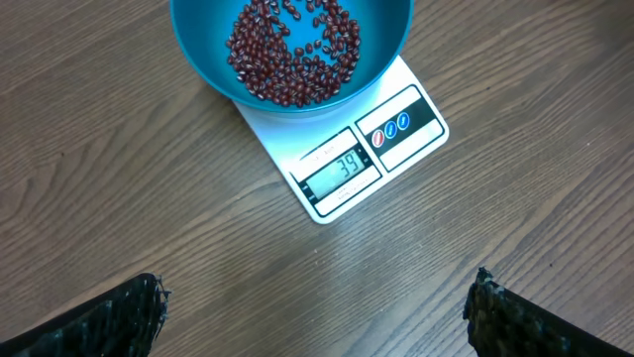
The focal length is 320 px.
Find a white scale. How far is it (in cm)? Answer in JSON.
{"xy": [342, 148], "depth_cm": 28.9}
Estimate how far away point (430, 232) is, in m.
0.30
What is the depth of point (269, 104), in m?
0.27
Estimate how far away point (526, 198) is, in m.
0.31
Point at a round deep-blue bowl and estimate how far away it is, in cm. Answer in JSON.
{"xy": [203, 18], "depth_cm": 24.9}
